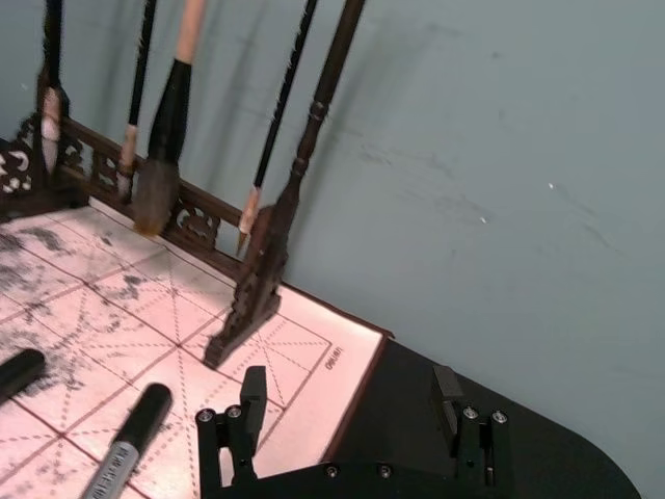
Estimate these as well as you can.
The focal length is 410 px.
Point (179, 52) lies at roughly 27.8 centimeters from the camera.
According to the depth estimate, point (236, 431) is 13.1 centimeters from the camera.
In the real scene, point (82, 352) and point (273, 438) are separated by 14.8 centimeters, point to point.
